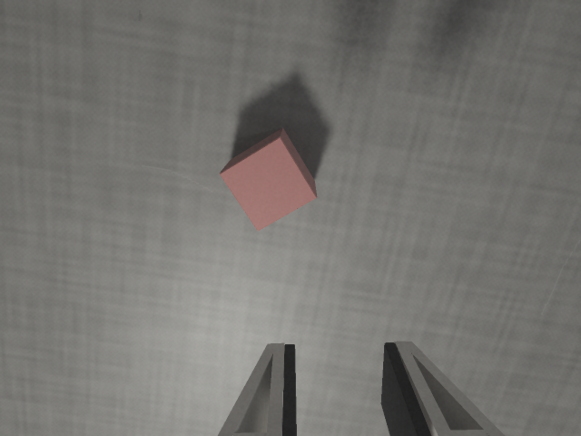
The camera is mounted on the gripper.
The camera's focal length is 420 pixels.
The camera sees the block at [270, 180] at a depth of 6 inches.
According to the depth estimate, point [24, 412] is 9 inches from the camera.
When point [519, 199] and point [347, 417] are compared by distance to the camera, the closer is point [519, 199].
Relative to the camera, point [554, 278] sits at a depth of 7 inches.
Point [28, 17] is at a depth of 6 inches.
